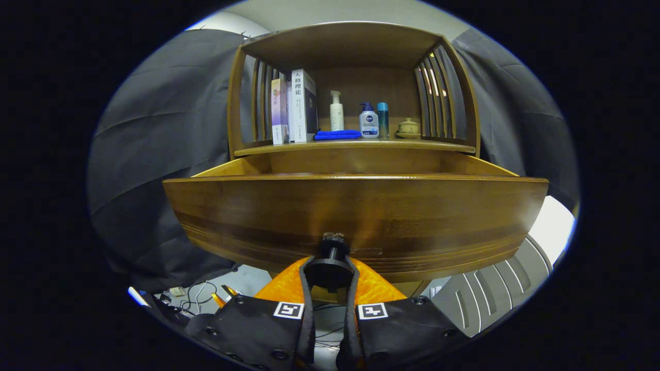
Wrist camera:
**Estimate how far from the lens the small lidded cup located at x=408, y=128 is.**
Looks like 47.7cm.

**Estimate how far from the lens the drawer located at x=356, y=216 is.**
Looks like 13.1cm.

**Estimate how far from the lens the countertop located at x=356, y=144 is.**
Looks like 29.1cm.

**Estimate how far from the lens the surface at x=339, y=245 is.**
Looks like 13.5cm.

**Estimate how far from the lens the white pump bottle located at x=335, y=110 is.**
Looks like 48.6cm.

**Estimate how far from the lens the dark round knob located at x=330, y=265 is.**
Looks like 10.8cm.

